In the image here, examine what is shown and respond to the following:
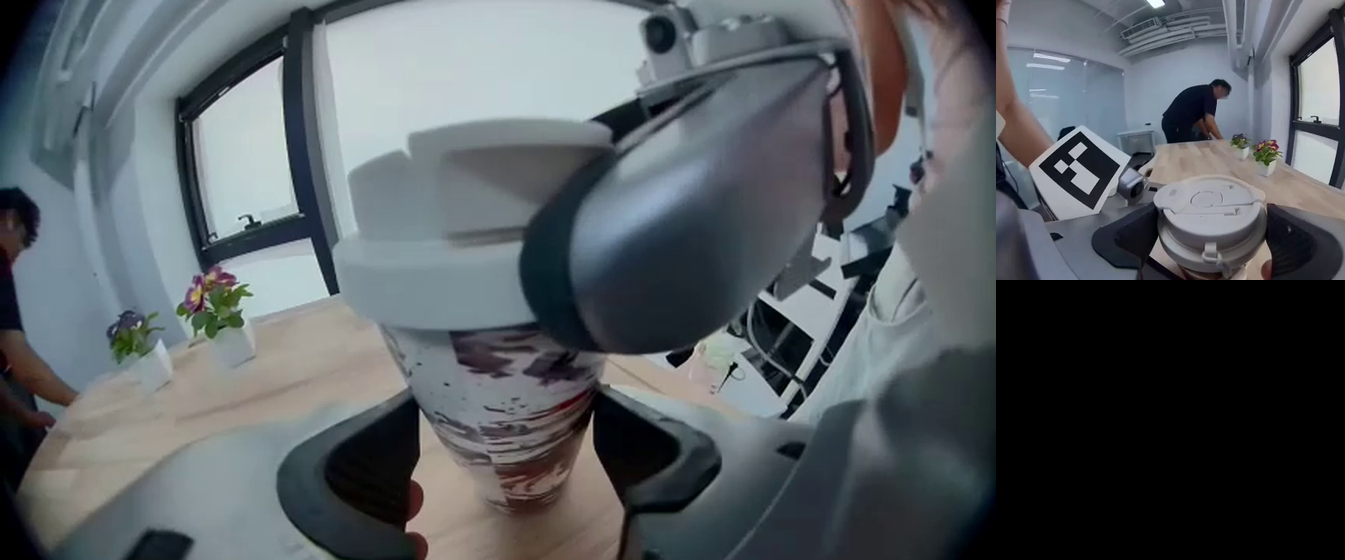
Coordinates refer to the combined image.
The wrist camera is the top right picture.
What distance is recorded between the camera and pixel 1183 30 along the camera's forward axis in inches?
83.33

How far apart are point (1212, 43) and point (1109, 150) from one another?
10.612 ft

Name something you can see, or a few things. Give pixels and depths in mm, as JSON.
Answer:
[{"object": "lid", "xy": [1207, 212], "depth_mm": 72}]

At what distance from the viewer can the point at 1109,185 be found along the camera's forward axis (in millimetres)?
107

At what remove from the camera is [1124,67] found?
3.335 metres

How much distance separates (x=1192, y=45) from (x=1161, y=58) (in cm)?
85.7

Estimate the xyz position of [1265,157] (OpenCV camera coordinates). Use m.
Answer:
(0.346, 0.067, 0.370)

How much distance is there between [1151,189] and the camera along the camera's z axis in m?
0.157

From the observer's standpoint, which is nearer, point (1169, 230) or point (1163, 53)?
point (1169, 230)

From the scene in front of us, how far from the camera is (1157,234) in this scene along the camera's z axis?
8.0 cm

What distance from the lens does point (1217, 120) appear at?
8.416 ft

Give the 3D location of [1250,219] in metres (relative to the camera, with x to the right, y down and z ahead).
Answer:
(0.047, 0.050, 0.058)

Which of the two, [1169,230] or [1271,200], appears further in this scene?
[1271,200]

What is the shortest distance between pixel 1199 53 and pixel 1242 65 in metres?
1.044

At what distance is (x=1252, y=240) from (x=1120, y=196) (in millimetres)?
118

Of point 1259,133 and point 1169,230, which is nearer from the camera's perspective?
point 1169,230

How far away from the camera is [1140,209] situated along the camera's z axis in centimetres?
7.7

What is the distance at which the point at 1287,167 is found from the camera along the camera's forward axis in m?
0.422
